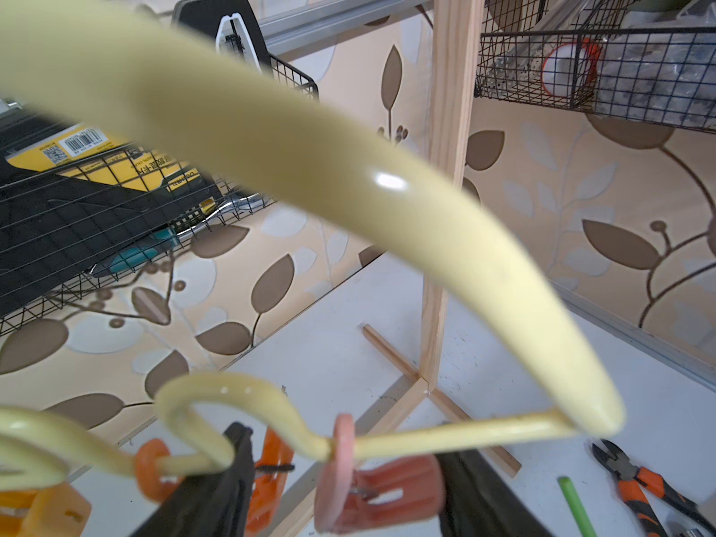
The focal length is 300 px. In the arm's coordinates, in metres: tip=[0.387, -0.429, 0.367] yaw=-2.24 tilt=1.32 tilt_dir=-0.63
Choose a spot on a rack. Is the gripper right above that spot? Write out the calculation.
Rack: pixel (685, 77)
Spot straight below the gripper: (343, 437)
Gap right in the picture ≈ 0.264 m
Gap up in the picture ≈ 0.222 m
Picture right, in the arm's axes = (cos(yaw), sin(yaw)) = (cos(-2.24), sin(-2.24)) = (-0.620, -0.784)
Picture up, in the arm's axes = (-sin(yaw), cos(yaw)) = (0.784, -0.620)
Move = gap right * picture right + gap up * picture up = 0.264 * (-0.620, -0.784) + 0.222 * (0.784, -0.620) = (0.010, -0.345) m
New position = tip + move = (0.387, -0.429) + (0.010, -0.345) = (0.397, -0.774) m
Length of the move = sqrt(0.010^2 + (-0.345)^2) = 0.345 m
Lined up (within 0.02 m)? 0.345 >= 0.02, so no
